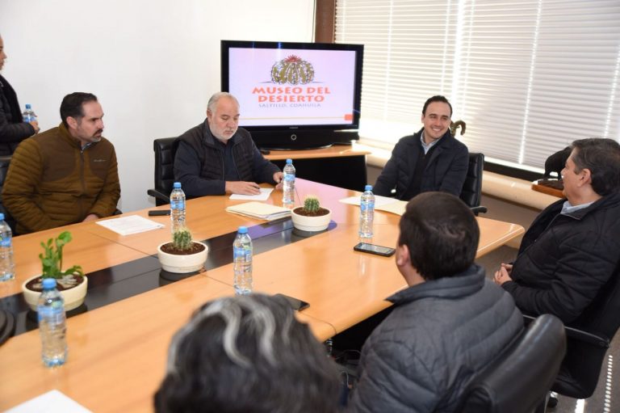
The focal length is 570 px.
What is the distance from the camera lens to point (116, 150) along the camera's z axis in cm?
466

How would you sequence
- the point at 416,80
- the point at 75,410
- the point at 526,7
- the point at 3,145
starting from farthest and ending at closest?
the point at 416,80 > the point at 526,7 > the point at 3,145 > the point at 75,410

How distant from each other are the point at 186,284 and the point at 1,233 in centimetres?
70

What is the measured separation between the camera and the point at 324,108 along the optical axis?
199 inches

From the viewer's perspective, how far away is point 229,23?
203 inches

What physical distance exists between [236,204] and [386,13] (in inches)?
122

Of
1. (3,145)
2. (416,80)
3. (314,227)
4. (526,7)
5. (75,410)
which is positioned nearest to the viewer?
(75,410)

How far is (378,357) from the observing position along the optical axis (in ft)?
4.49

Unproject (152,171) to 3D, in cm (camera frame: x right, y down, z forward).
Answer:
(-137, -30, 494)

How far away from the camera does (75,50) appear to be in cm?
427

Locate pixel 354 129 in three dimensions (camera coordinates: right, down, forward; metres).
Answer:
(0.41, -0.70, 5.17)

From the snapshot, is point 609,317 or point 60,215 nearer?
point 609,317

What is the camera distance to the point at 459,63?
491 cm

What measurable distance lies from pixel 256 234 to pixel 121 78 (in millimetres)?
2542

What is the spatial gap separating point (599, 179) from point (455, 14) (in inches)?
121

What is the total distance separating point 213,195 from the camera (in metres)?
3.36

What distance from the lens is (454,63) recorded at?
4941mm

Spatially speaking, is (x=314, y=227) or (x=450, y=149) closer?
(x=314, y=227)

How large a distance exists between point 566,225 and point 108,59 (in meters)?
3.64

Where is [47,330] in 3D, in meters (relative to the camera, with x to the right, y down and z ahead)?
(-0.71, 0.34, 1.54)

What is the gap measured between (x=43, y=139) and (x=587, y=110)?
12.0 feet

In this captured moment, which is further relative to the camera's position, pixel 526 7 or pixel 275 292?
pixel 526 7

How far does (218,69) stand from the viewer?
5191 millimetres
